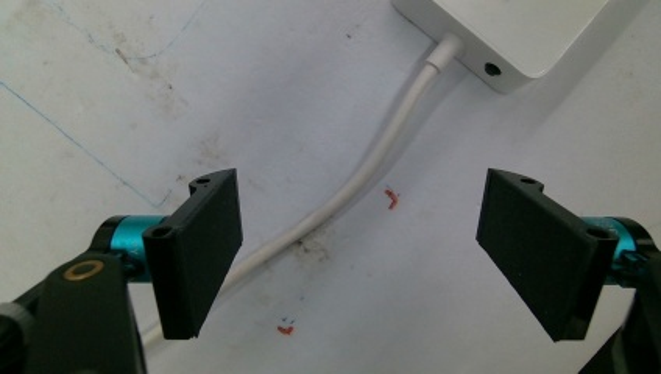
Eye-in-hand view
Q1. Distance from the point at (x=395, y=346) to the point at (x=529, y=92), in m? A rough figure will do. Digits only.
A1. 0.16

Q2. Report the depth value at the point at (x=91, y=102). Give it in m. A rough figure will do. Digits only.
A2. 0.19

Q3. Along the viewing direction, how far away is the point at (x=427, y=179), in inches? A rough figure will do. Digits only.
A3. 7

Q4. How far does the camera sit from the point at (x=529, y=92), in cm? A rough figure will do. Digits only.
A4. 18

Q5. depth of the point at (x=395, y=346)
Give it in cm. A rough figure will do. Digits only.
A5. 19

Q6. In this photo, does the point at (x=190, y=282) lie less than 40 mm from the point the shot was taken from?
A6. No

